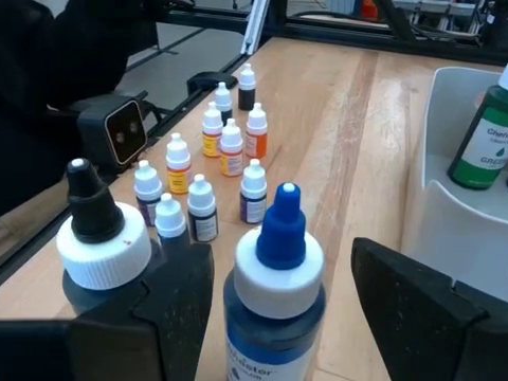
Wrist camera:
**Cutting a strip off one side of this photo to lose the blue-capped food coloring bottle at column 276, row 266 but keep the black-capped bottle at column 100, row 235, which side should I cut, right or left?**
Right

**If I stand where the camera is, which way do I move my hand to go from the black-capped bottle at column 100, row 235 to the blue-capped food coloring bottle at column 276, row 266, left or right?**
Right

